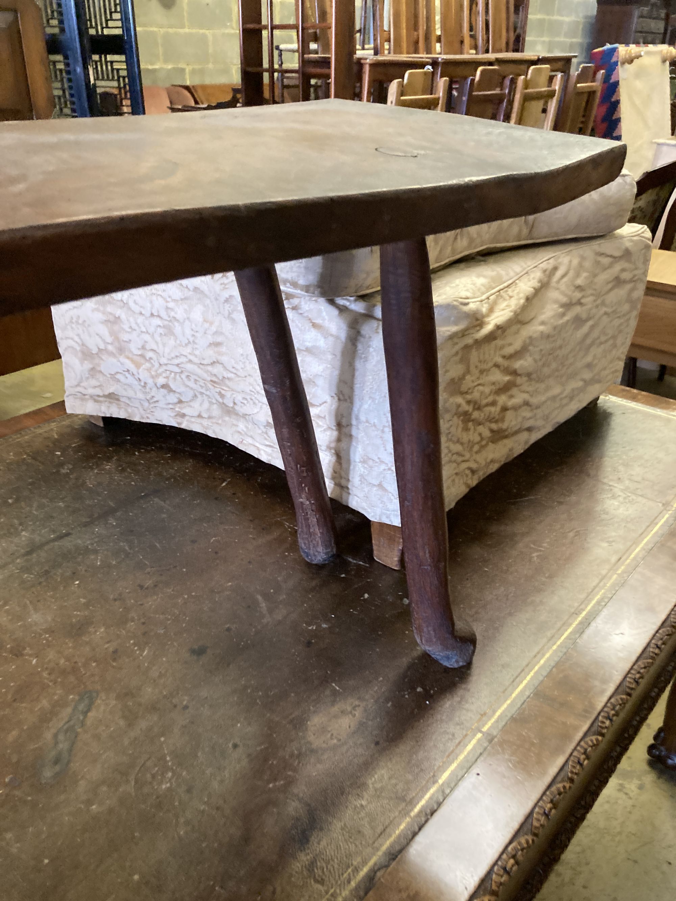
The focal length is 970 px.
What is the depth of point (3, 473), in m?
2.00
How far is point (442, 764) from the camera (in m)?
1.55
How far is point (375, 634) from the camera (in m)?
1.71
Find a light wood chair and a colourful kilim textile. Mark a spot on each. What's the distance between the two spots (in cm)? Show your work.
Light wood chair: pixel (580, 101), depth ≈ 412.1 cm
Colourful kilim textile: pixel (608, 93), depth ≈ 440.4 cm
Difference in the image plane ≈ 24.1 cm
Depth difference = 440.4 − 412.1 = 28.3 cm
Straight-line distance = √(difference in the image plane² + depth difference²) = √(24.1² + 28.3²) = 37.2 cm
